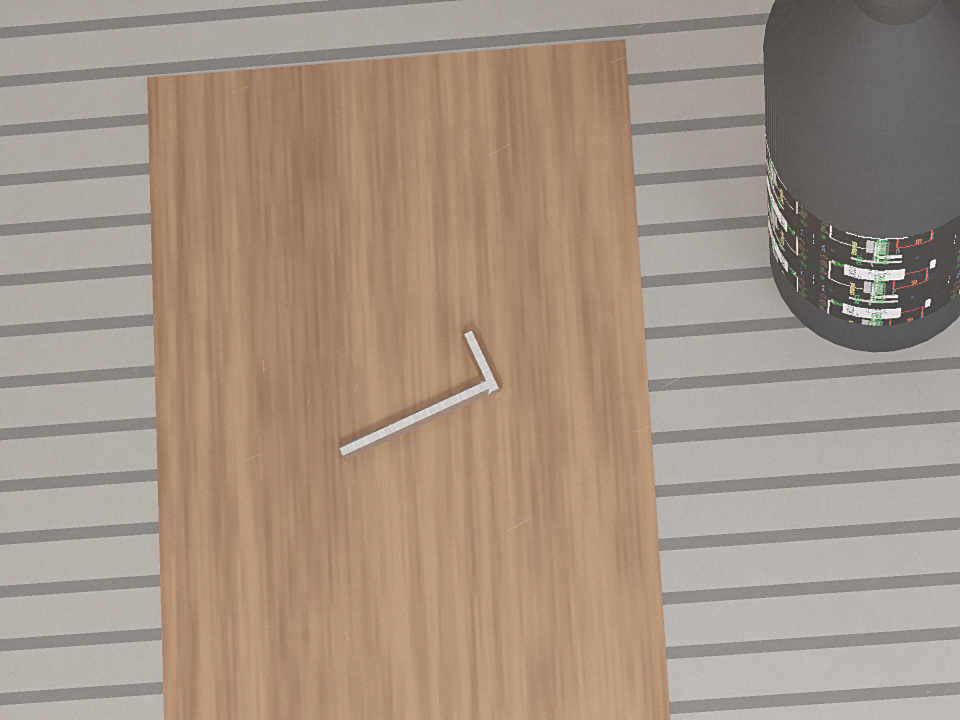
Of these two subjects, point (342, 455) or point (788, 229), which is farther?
point (342, 455)

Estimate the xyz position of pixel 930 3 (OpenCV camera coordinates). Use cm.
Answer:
(14.6, -11.5, 111.1)

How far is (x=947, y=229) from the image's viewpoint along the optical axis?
1.252 m

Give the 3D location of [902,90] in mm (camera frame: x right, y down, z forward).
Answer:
(141, -90, 1143)

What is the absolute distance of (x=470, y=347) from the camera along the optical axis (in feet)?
4.603

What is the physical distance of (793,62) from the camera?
116.6 cm

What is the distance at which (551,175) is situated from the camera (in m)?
1.425

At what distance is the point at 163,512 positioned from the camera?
140.2cm

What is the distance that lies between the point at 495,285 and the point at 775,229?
5.49 inches

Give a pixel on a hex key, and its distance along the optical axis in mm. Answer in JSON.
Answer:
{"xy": [436, 408], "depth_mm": 1397}

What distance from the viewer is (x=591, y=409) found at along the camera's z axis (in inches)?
55.01

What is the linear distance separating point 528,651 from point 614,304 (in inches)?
5.82

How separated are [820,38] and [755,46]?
0.934ft

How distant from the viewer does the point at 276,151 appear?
143.9 cm

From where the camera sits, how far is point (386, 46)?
144.8cm

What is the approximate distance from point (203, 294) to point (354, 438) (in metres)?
0.090

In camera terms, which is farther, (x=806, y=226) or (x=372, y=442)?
(x=372, y=442)

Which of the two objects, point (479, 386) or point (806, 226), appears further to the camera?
point (479, 386)
